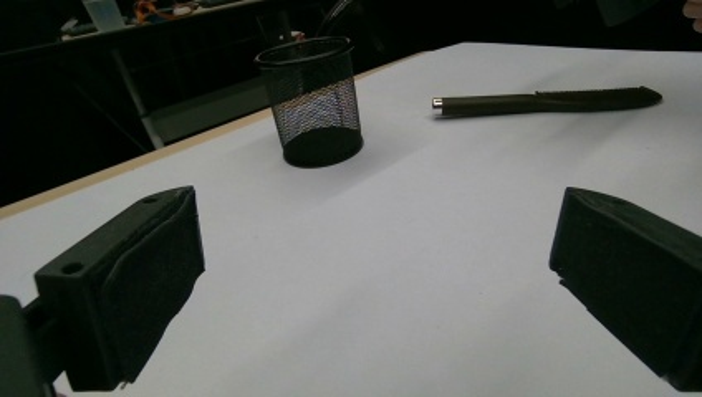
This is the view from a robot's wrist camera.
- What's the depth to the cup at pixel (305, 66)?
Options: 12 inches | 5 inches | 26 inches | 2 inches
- 12 inches
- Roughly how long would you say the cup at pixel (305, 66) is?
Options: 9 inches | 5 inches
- 5 inches
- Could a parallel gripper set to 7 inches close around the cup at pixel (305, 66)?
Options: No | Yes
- Yes
